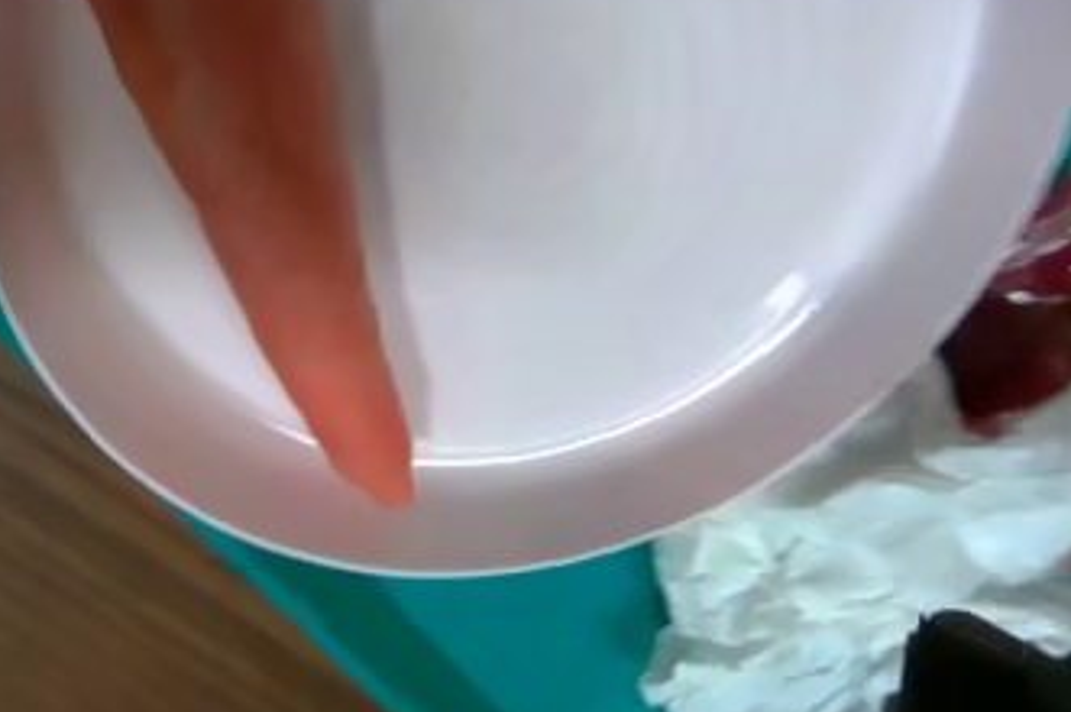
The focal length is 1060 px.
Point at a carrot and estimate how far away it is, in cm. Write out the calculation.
Location: (231, 114)
Endpoints: (170, 164), (341, 93)
Size in pixels = √((341 - 170)² + (164 - 93)²) = 185 px
Actual size ≈ 2.7 cm
Distance = focal length · actual size / size in pixels = 1060 · 2.7 / 185 = 15.5 cm
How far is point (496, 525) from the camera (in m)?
0.22
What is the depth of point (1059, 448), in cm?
20.0
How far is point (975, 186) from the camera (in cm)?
19.7
